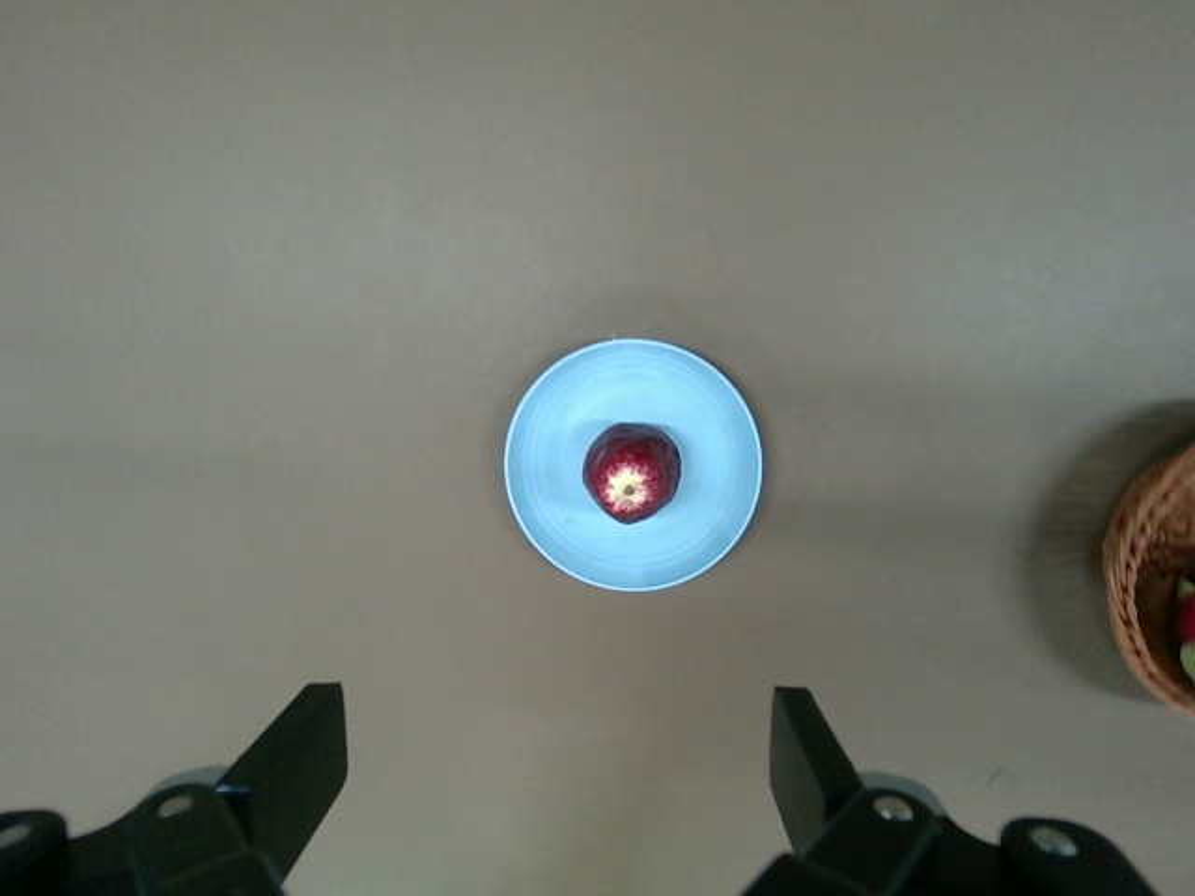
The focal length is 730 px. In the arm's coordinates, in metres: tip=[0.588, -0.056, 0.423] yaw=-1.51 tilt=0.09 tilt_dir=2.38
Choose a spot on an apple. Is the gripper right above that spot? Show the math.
Apple: at (632, 462)
Where the gripper would land: (620, 473)
Gap right in the picture ≈ 0.007 m
Gap up in the picture ≈ 0.008 m
Picture right, in the arm's axes = (cos(yaw), sin(yaw)) = (cos(-1.51), sin(-1.51)) = (0.061, -0.998)
Picture up, in the arm's axes = (-sin(yaw), cos(yaw)) = (0.998, 0.061)
Move = gap right × picture right + gap up × picture up = 0.007 × (0.061, -0.998) + 0.008 × (0.998, 0.061) = (0.008, -0.006) m
Target = tip + move = (0.588, -0.056) + (0.008, -0.006) = (0.596, -0.062) m
Length of the move = √(0.008² + (-0.006)²) = 0.010 m
Lined up (within 0.02 m)? 0.010 < 0.02, so yes
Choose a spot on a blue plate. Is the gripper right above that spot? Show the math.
Blue plate: at (620, 381)
Where the gripper would land: (620, 473)
Gap right in the picture ≈ -0.002 m
Gap up in the picture ≈ 0.060 m
Picture right, in the arm's axes = (cos(yaw), sin(yaw)) = (cos(-1.51), sin(-1.51)) = (0.061, -0.998)
Picture up, in the arm's axes = (-sin(yaw), cos(yaw)) = (0.998, 0.061)
Move = gap right × picture right + gap up × picture up = -0.002 × (0.061, -0.998) + 0.060 × (0.998, 0.061) = (0.060, 0.006) m
Target = tip + move = (0.588, -0.056) + (0.060, 0.006) = (0.648, -0.050) m
Length of the move = √(0.060² + 0.006²) = 0.060 m
Lined up (within 0.02 m)? 0.060 ≥ 0.02, so no
